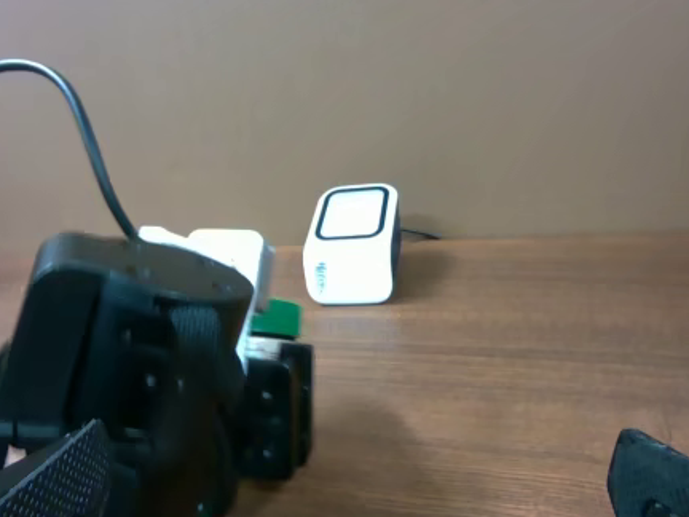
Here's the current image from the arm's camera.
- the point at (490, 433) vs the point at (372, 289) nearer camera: The point at (490, 433)
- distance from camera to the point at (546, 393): 36.0 cm
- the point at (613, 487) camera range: 9.2 cm
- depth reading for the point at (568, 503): 27.9 cm
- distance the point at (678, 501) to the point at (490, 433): 27.7 cm
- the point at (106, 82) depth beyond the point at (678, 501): 58.7 cm
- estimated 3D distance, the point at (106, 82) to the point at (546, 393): 62.2 cm
